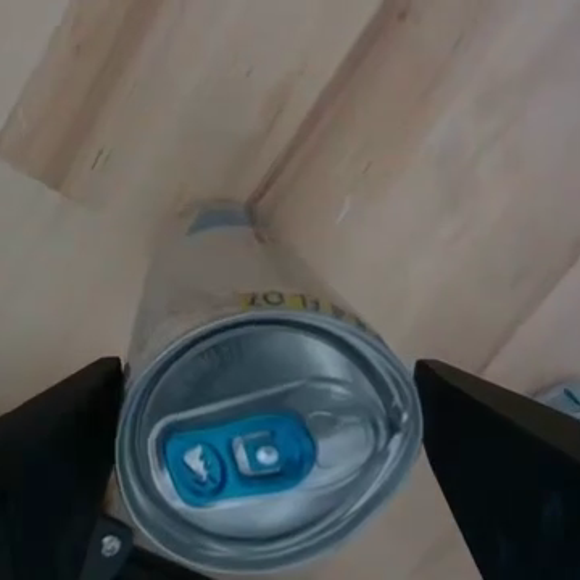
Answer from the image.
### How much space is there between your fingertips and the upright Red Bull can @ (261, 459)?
about 2.9 centimetres

